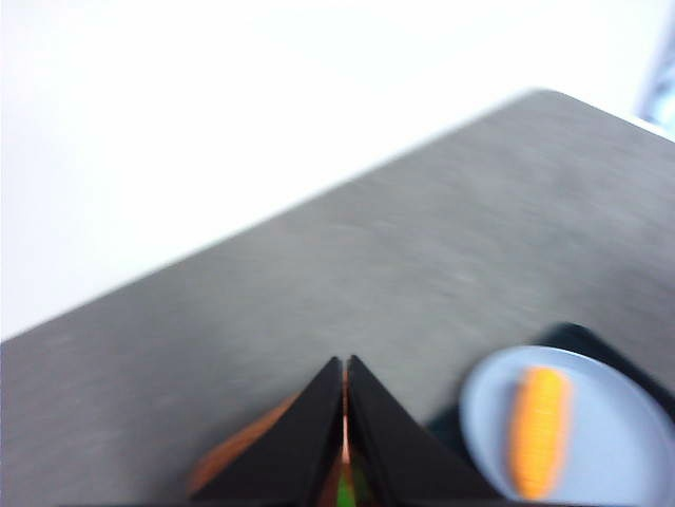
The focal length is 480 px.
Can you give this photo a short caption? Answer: Blurry tabletop seen past a dark gripper
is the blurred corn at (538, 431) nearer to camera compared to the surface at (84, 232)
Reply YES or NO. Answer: YES
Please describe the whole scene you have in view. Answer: A grey surface runs diagonally across the view, with a bright white area beyond it. At the lower right, a pale plate holding a yellow-orange, elongated object sits on something dark. A black gripper pokes up from the bottom edge, partly hiding a brownish-orange object and a bit of bright green.
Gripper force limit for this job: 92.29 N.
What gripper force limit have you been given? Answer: 92.29 N
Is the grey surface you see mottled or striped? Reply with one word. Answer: Mottled
